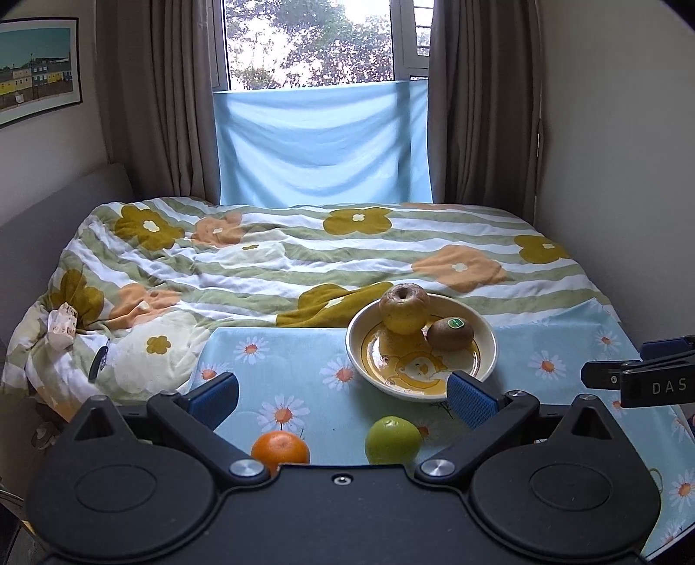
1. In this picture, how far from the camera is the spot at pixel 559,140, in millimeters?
1046
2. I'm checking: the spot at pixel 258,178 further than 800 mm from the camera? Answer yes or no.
yes
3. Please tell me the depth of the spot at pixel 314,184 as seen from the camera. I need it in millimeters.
1612
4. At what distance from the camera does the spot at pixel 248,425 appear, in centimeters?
34.9
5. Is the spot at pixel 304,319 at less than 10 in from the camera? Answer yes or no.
no
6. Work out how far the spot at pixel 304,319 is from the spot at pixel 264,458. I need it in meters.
0.539
